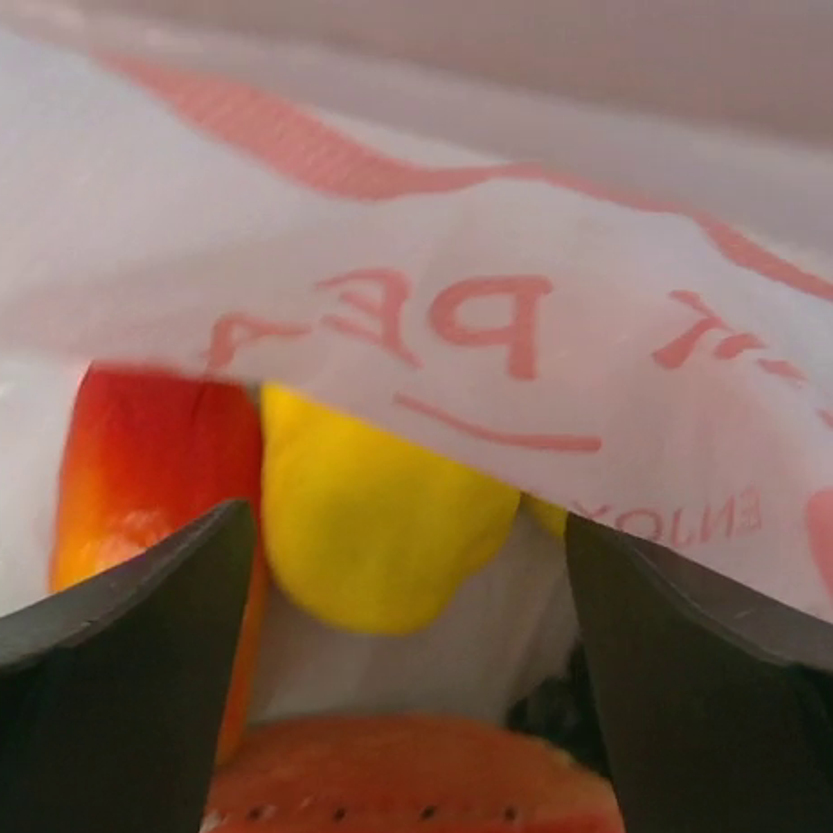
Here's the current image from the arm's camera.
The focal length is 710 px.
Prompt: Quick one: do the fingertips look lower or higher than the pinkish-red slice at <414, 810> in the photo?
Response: In the photo, the fingertips appear higher than the pinkish-red slice at <414, 810>.

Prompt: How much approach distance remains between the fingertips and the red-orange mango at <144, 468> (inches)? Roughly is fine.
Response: 1 inch.

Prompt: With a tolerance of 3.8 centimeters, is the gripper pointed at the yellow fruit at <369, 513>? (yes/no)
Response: Yes.

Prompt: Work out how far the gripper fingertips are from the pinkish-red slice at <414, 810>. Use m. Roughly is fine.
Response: 0.08 meters.

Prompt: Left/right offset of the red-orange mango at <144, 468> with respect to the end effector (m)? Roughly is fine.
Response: 0.07 meters to the left.

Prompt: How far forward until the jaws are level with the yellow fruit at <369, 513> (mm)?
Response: 17 millimeters.

